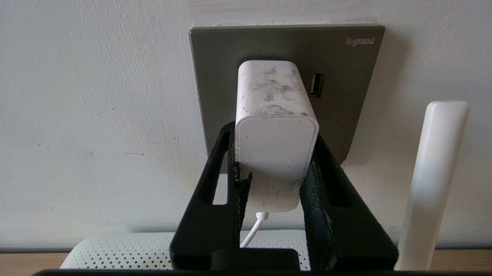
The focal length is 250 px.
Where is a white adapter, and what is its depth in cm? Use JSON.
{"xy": [277, 127], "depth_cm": 9.0}
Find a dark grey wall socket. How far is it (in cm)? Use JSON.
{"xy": [332, 51], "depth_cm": 11.4}
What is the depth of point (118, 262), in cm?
18.1
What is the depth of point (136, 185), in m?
0.179
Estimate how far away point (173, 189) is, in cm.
18.2
